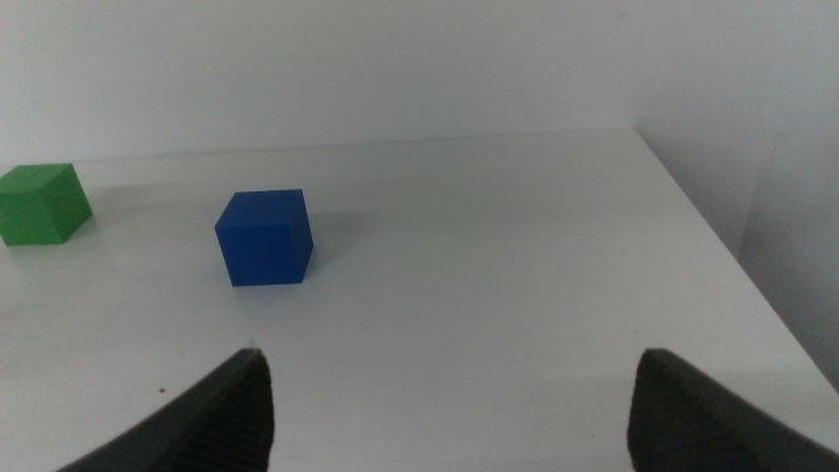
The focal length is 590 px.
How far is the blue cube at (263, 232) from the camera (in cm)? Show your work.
Real size ≈ 6.9 cm
Edges: (261, 192), (267, 285)
Size in pixels = √((267 - 261)² + (285 - 192)²) = 93 px
Depth = focal length · real size / size in pixels = 590 · 6.9 / 93 = 43.8 cm
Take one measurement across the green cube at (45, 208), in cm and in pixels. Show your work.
Real size ≈ 7.2 cm
Edges: (44, 164), (47, 244)
Size in pixels = √((47 - 44)² + (244 - 164)²) = 80 px
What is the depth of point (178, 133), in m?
0.63
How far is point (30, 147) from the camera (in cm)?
63.8
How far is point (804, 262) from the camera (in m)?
0.56
